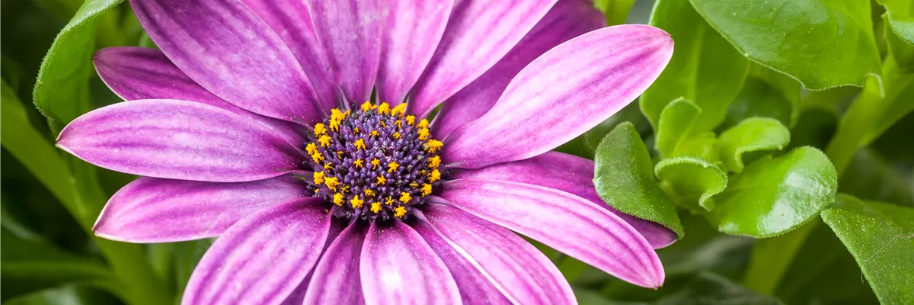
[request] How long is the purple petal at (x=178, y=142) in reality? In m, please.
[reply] 0.02m
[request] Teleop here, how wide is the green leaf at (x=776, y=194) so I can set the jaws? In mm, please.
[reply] 8mm
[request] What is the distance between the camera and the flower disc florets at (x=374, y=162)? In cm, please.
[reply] 14cm
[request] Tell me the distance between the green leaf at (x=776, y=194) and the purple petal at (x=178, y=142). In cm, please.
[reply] 6cm
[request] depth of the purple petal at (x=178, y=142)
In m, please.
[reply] 0.12m
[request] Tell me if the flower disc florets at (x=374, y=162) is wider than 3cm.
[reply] no
